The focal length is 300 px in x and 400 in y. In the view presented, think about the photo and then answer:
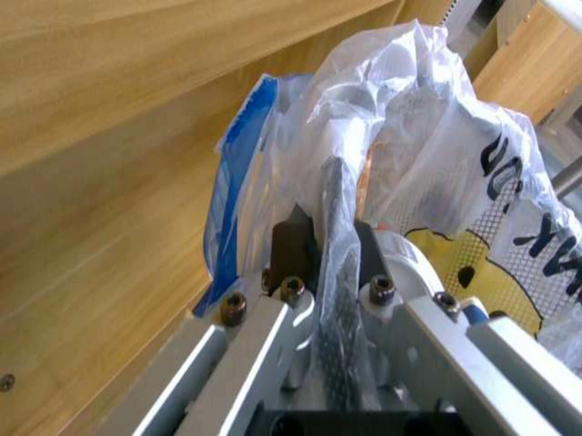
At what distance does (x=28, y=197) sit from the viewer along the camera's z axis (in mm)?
413

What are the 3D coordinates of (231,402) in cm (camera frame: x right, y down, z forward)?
(-1.3, 3.0, 6.5)

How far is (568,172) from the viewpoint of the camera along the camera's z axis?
1260 mm

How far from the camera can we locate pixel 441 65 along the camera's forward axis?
0.191 m

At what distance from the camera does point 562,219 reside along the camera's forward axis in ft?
0.708

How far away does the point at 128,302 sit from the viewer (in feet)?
1.325

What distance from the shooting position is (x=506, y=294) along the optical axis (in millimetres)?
237

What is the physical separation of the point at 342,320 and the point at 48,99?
158 millimetres

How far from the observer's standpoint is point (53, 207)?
0.421 meters

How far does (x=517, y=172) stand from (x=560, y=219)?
0.040 m

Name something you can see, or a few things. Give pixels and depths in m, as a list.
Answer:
- bag liner (419, 151): 0.217 m

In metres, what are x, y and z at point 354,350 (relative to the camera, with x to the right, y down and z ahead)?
(0.022, 0.033, 0.100)

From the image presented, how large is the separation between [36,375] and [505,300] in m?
0.482

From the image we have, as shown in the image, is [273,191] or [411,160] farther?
[411,160]

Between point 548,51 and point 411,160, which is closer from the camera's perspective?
point 411,160

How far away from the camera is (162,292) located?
42.7 cm

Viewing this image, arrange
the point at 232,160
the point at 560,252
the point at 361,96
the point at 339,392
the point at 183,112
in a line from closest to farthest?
the point at 339,392, the point at 361,96, the point at 232,160, the point at 560,252, the point at 183,112

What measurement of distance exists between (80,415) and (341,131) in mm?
395
